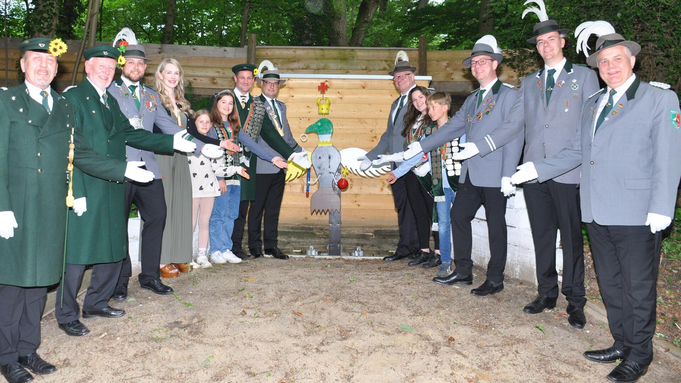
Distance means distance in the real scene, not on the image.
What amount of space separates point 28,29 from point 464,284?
965 centimetres

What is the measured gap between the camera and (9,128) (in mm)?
2582

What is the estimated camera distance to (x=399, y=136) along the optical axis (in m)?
5.34

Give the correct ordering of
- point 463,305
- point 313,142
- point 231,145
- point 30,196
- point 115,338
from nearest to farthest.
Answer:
point 30,196 → point 115,338 → point 463,305 → point 231,145 → point 313,142

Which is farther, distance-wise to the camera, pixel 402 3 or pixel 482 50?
pixel 402 3

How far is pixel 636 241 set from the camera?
2752mm

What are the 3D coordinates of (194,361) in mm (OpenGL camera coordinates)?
(-844, -987, -2852)

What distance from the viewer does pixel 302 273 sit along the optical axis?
470 centimetres

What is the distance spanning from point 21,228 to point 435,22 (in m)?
14.4

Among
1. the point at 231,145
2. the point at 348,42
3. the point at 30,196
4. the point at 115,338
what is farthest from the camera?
the point at 348,42

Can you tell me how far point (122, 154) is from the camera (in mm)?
3467

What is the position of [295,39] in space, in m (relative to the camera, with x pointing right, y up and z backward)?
(-1.24, 4.22, -13.66)

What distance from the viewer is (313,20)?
13.5 m

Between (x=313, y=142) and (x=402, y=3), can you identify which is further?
(x=402, y=3)

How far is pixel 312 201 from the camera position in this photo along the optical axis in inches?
231

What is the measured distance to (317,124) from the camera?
231 inches

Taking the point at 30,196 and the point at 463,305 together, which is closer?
the point at 30,196

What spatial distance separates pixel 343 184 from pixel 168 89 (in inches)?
89.3

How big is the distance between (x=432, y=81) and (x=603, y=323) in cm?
527

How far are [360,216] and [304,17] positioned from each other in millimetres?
8210

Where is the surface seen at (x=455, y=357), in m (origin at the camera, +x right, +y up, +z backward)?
(0.68, -0.98, -2.91)

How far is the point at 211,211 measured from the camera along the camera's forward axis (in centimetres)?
499

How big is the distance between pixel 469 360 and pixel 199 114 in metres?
3.29
